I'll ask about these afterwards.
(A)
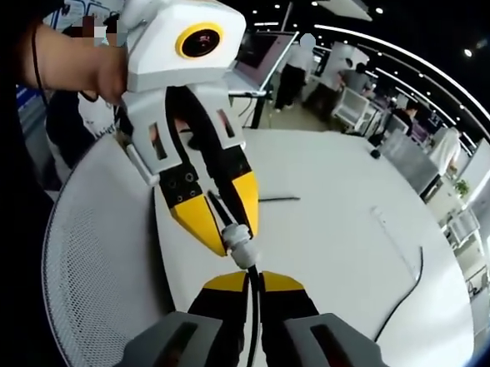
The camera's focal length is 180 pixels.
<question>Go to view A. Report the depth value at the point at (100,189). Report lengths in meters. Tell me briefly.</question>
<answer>Approximately 0.205 m.</answer>
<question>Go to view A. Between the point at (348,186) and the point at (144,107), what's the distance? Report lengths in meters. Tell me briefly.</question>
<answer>Best guess: 0.581 m.</answer>
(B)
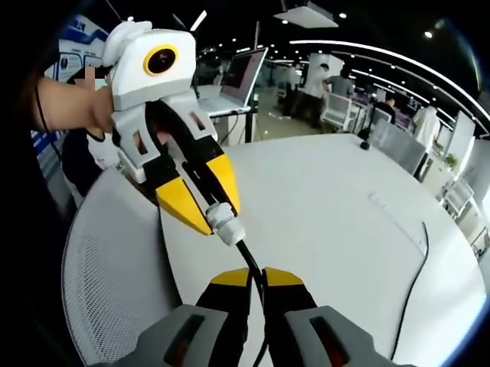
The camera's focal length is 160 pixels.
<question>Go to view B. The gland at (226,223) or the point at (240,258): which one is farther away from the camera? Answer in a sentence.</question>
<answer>That would be the point at (240,258).</answer>
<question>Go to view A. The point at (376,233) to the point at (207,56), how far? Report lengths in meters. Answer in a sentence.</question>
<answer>They're about 0.546 m apart.</answer>
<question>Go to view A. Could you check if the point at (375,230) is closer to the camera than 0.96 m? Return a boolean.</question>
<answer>true</answer>
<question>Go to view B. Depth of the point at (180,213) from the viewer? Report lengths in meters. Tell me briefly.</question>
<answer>Maybe 0.102 m.</answer>
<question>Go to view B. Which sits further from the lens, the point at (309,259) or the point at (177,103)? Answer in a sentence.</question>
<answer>The point at (309,259) sits farther back.</answer>
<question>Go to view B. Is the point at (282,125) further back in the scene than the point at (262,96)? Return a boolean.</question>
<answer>false</answer>
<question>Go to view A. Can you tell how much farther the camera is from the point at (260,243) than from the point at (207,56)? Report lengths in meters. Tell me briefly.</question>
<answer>About 0.226 m.</answer>
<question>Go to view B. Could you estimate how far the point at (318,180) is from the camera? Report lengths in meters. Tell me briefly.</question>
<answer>Maybe 0.474 m.</answer>
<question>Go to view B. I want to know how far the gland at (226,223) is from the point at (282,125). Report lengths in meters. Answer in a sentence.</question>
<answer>The distance is about 3.292 m.</answer>
